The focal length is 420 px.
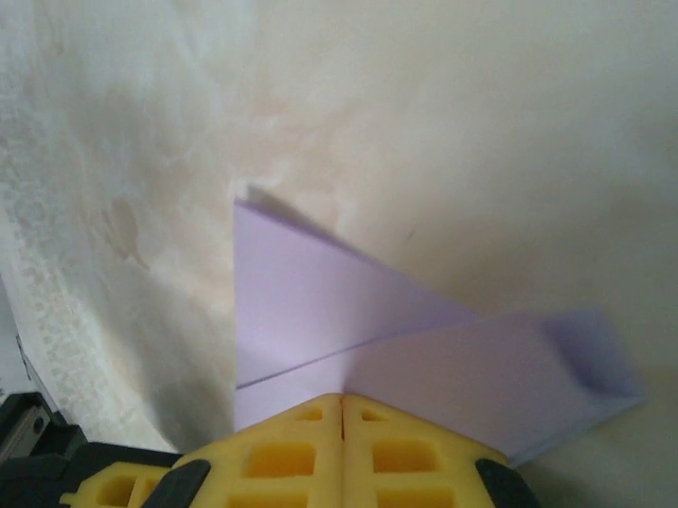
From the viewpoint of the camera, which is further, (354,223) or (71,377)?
(71,377)

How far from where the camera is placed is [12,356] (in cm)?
64.2

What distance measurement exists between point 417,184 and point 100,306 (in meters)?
0.220

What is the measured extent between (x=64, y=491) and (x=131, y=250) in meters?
0.086

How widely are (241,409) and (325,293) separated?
0.217 feet

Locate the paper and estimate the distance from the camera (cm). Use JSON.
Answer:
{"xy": [307, 307], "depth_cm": 9.5}

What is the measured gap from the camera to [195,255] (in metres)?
0.129

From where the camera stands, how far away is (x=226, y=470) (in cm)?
6.1

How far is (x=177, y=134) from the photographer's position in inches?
4.61

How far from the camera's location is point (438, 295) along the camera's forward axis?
69 mm

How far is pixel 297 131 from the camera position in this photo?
0.271ft

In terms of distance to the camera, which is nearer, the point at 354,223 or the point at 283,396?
the point at 354,223

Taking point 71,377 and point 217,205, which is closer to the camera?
point 217,205

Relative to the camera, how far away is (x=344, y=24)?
0.068m

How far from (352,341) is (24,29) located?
0.733 feet

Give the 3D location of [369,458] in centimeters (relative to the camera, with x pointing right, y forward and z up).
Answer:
(0.5, 6.5, -3.1)

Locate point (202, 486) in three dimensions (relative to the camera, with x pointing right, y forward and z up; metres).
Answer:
(-0.019, 0.058, -0.032)

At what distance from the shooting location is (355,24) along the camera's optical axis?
2.63 inches
